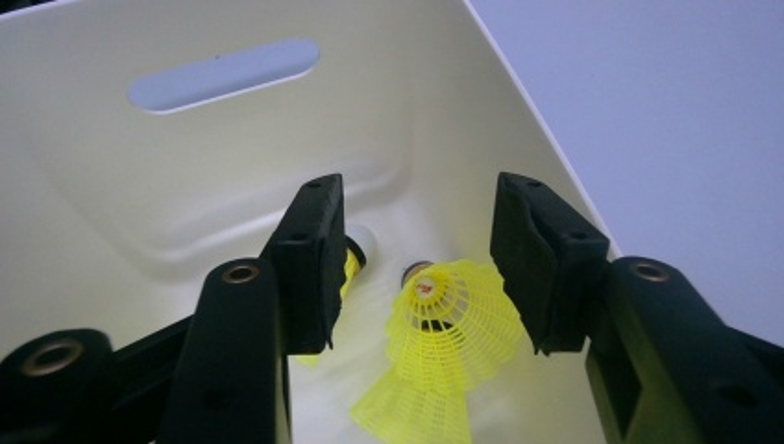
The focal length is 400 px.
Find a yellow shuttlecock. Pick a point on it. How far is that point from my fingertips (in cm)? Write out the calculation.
Where the fingertips would meet: pixel (409, 204), depth ≈ 10.8 cm
Yellow shuttlecock: pixel (453, 326), depth ≈ 23.9 cm
Ahead = object depth - fingertip depth = 23.9 - 10.8 = 13.1 cm
Right of the fingertips ≈ 3.2 cm
Down from the fingertips ≈ 6.7 cm
Straight-line distance = √(ahead² + right² + down²) = √(13.1² + 3.2² + 6.7²) = 15.1 cm
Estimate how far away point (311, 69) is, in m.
0.194
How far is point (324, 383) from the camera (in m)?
0.232
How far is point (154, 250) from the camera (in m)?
0.238
